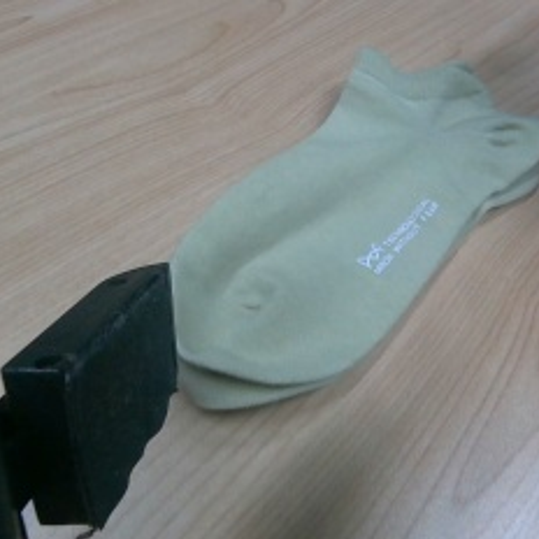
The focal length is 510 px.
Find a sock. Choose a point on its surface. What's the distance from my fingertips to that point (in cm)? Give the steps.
Where the fingertips would meet: pixel (368, 312), depth ≈ 11.4 cm
Sock: pixel (312, 252), depth ≈ 19.1 cm
Forward = object depth − fingertip depth = 19.1 − 11.4 = 7.7 cm
Right of the fingertips ≈ -1.5 cm
Down from the fingertips ≈ -1.8 cm
Total distance = √(forward² + right² + down²) = √(7.7² + (-1.5)² + (-1.8)²) = 8.0 cm
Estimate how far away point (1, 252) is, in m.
0.173
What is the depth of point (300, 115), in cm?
23.6
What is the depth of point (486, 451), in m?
0.158
